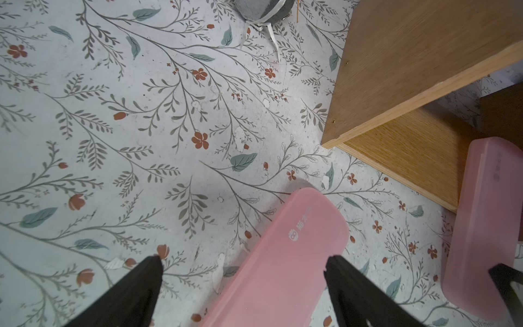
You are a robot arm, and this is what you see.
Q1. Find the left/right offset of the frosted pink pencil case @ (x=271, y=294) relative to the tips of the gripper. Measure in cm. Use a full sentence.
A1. Laterally, the frosted pink pencil case @ (x=271, y=294) lies away from the gripper tips by 2.1 centimeters to the right.

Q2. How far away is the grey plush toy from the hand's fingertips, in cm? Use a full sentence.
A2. Distance from the claw tips to the grey plush toy is estimated at 24.3 centimeters.

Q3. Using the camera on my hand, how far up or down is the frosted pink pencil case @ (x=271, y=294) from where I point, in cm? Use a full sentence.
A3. Measured in the wrist cam image, the frosted pink pencil case @ (x=271, y=294)'s vertical distance from the end effector's aim line is 9.5 centimeters down.

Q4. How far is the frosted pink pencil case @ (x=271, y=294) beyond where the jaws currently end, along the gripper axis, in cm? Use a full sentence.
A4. Along the tool axis, the frosted pink pencil case @ (x=271, y=294) sits beyond the tool tip by 3.9 centimeters.

